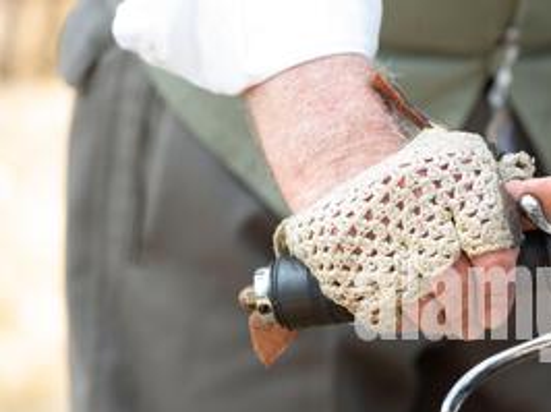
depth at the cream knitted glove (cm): 106
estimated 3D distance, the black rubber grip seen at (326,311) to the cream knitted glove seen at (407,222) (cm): 6
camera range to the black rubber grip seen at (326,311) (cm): 110
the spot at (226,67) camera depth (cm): 120
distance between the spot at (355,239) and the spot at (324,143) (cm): 8
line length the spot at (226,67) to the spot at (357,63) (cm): 7
